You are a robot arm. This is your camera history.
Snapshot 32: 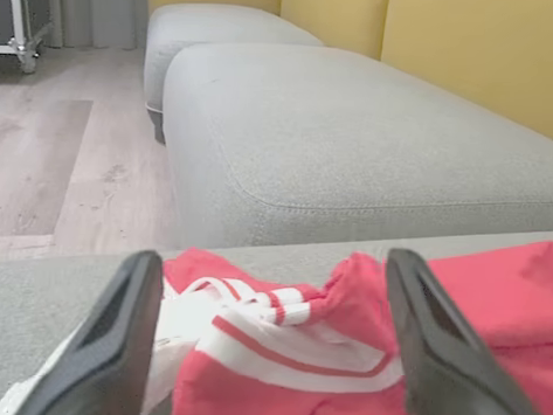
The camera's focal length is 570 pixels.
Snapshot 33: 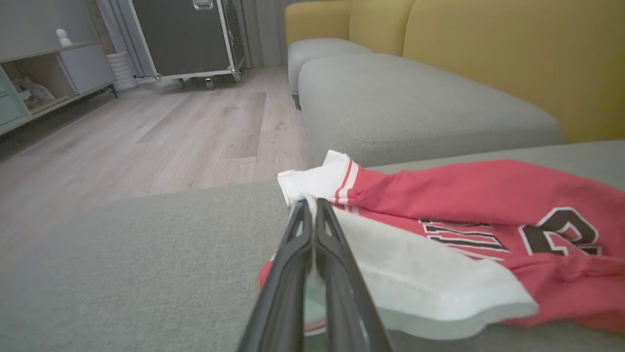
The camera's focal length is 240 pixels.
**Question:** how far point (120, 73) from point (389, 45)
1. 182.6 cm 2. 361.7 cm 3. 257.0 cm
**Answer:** 3

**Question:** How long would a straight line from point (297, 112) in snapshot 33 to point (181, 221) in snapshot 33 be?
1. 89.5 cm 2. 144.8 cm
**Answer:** 2

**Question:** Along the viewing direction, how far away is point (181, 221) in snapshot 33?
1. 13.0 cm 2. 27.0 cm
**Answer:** 2

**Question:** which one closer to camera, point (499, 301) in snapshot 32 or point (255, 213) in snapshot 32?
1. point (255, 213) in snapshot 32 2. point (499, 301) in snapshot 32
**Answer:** 2

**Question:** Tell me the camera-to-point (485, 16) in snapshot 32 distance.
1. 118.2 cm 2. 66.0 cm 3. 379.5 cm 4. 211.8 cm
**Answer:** 1

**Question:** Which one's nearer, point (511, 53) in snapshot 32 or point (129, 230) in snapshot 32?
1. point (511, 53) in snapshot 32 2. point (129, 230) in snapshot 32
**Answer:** 1

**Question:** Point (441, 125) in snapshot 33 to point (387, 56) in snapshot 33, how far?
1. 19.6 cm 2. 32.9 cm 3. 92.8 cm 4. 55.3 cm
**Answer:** 3

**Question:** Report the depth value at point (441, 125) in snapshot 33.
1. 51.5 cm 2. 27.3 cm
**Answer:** 1

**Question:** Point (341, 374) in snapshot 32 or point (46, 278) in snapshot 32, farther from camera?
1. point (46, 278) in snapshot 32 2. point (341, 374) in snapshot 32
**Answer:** 1

